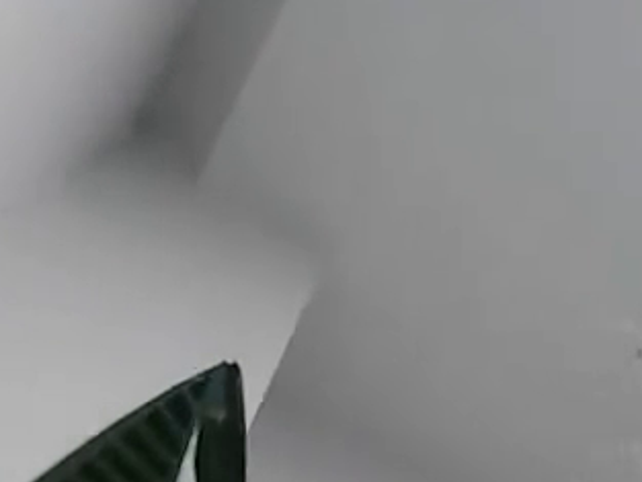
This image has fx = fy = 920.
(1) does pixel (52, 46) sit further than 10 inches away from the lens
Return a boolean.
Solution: true
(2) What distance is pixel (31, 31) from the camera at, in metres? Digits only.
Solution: 0.72
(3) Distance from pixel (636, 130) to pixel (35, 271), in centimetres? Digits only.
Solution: 63
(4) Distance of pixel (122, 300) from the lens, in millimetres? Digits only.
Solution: 917
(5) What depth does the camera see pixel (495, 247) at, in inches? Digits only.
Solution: 42
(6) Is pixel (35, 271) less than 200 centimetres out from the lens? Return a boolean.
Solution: true
